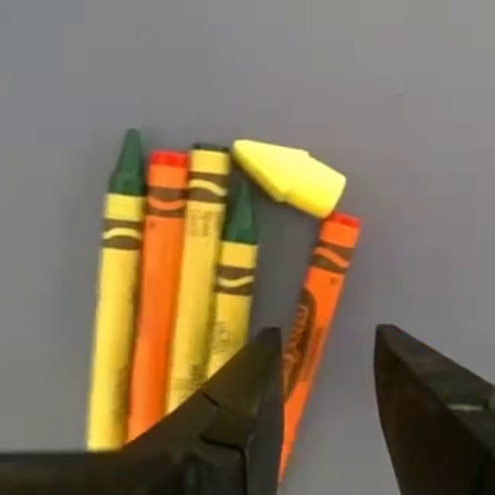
<question>If a tool must reach the orange crayon at pixel column 339, row 226 from the side facing the yellow crayon at pixel column 126, row 185, is that right or left, from the camera's view?</question>
<answer>left</answer>
<question>Tap the yellow cone-shaped cap at pixel column 303, row 184 on its left side, camera view. Does the yellow cone-shaped cap at pixel column 303, row 184 end up closer or farther, relative to the yellow crayon at pixel column 126, row 185?</question>
<answer>farther</answer>
<question>Relative to the orange crayon at pixel column 339, row 226, is the camera's pointing error a leftward one?</question>
<answer>yes</answer>
